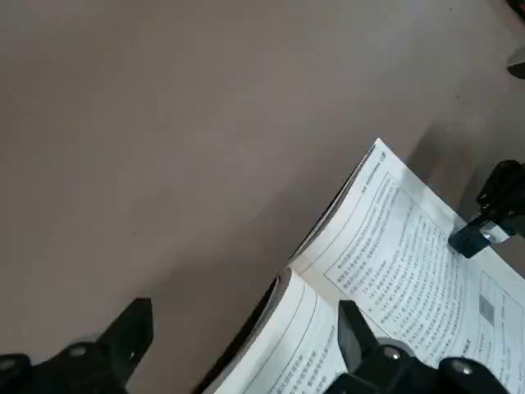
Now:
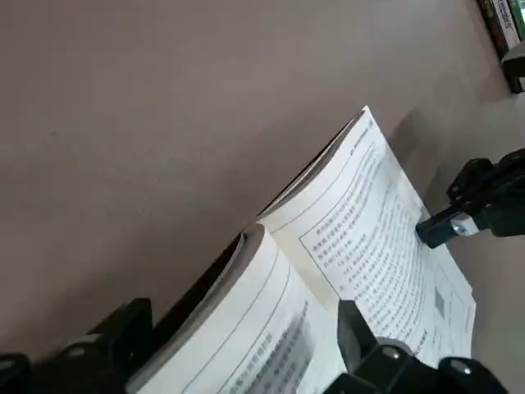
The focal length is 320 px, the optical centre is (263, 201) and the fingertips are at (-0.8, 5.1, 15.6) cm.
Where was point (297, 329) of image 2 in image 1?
[325, 349]
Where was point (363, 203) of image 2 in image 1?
[380, 232]
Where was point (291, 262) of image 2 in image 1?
[318, 293]
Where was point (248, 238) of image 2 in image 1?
[280, 282]
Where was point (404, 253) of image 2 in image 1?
[433, 269]
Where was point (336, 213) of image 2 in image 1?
[353, 248]
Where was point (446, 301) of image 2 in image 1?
[497, 306]
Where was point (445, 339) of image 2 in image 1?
[497, 345]
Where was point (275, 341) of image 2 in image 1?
[305, 359]
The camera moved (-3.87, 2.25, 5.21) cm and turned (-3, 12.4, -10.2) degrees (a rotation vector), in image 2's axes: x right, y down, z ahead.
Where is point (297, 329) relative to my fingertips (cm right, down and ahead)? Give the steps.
In image 1: (325, 349)
Lens distortion: small
Without the rotation = (325, 349) rotated by (3, -12.4, 10.2) degrees = (230, 330)
Disparity in x = 230 - 297 = -67 px
Pixels from centre = 230 - 263 = -33 px
Depth = (focal length * move right - pixels from centre * move ahead) / disparity = (320 * (-3.87) - (-33) * 5.21) / (-67) = (-1238.4 - (-171.93)) / (-67) = -1066.47 / (-67) = 15.9 cm
Right of the camera = (x - centre x) * depth / focal length = (297 - 263) * 15.9 / 320 = 1.7 cm
Down from the camera = (y - centre y) * depth / focal length = (329 - 201) * 15.9 / 320 = 6.4 cm
Offset = (right, down, depth) - fingertips = (1.7, 6.4, 15.9) - (-0.8, 5.1, 15.6) = (2.5, 1.3, 0.3) cm
If I closed now, would that point be between the fingertips? maybe
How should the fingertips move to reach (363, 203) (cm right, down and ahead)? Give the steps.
In image 1: (380, 232)
Lens distortion: small
Without the rotation = (380, 232) rotated by (3, -12.4, 10.2) degrees = (301, 227)
Disparity in x = 301 - 363 = -62 px
Pixels from centre = 301 - 263 = 38 px
Depth = (focal length * move right - pixels from centre * move ahead) / disparity = (320 * (-3.87) - 38 * 5.21) / (-62) = (-1238.4 - 197.98) / (-62) = -1436.38 / (-62) = 23.2 cm
Right of the camera = (x - centre x) * depth / focal length = (363 - 263) * 23.2 / 320 = 7.2 cm
Down from the camera = (y - centre y) * depth / focal length = (203 - 201) * 23.2 / 320 = 0.1 cm
Offset = (right, down, depth) - fingertips = (7.2, 0.1, 23.2) - (-0.8, 5.1, 15.6) = (8.0, -5.0, 7.6) cm
If I closed now, would that point be between the fingertips? no
